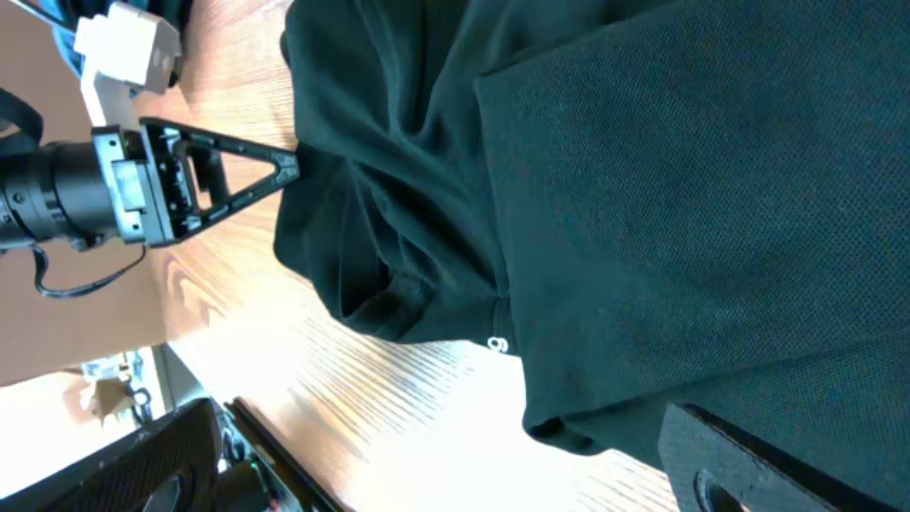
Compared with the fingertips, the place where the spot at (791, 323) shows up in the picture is higher.
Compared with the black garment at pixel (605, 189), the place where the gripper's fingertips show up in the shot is lower.
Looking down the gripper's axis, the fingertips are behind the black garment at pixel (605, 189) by 6 centimetres.
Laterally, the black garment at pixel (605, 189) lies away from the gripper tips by 5 centimetres to the right.
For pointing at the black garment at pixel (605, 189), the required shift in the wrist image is up.
